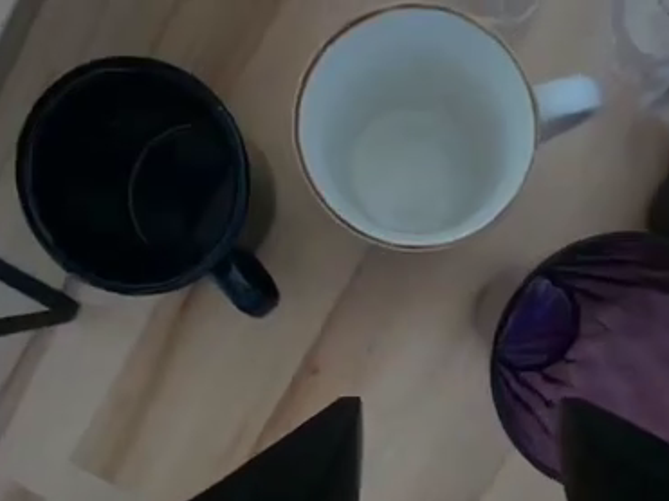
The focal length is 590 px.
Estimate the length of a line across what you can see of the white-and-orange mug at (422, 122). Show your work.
True size ≈ 9.2 cm
Edges: (311, 183), (520, 70)
Apparent size = √((520 − 311)² + (183 − 70)²) = 238 px
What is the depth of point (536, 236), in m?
0.34
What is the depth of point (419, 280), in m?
0.34
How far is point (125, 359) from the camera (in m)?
0.34
